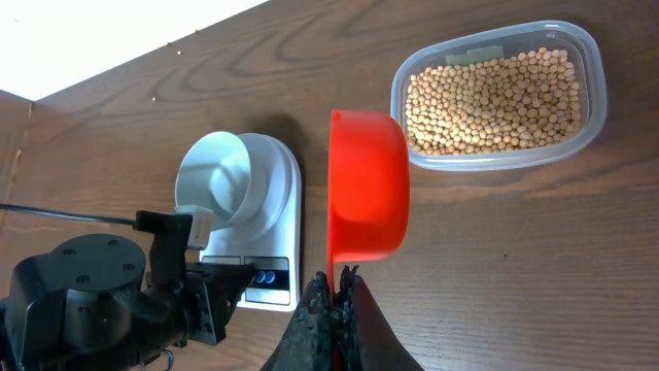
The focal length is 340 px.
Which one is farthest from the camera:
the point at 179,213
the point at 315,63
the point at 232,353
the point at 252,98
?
the point at 252,98

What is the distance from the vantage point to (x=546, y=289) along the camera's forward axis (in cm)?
28.9

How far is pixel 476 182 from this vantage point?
0.334m

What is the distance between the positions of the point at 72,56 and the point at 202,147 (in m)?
0.505

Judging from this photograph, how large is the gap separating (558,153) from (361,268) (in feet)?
0.707

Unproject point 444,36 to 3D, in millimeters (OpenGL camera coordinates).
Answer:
(136, 170, -383)

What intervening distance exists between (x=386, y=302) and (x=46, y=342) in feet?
0.916

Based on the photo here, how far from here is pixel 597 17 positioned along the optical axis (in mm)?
316

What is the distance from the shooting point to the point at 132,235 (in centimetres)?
57.6

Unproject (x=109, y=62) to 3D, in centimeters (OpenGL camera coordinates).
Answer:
(-46.1, 25.9, -70.4)

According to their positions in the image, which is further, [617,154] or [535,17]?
[535,17]

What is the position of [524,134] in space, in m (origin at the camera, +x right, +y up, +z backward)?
(0.164, 0.041, -0.274)

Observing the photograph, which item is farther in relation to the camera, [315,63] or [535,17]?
[315,63]

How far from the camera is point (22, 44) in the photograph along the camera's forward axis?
2.128 ft

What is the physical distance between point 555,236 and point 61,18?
794 mm

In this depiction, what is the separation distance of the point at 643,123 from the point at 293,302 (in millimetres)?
373

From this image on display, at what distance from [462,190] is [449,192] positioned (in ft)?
0.043

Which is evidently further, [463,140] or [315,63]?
[315,63]

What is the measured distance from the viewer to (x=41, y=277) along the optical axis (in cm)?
20.4

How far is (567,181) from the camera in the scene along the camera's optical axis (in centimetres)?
29.8

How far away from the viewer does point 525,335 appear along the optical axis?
0.288 meters

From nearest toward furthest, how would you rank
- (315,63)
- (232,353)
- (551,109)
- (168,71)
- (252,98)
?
(551,109)
(232,353)
(315,63)
(252,98)
(168,71)

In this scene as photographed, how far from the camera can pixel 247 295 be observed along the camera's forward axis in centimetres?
41.2
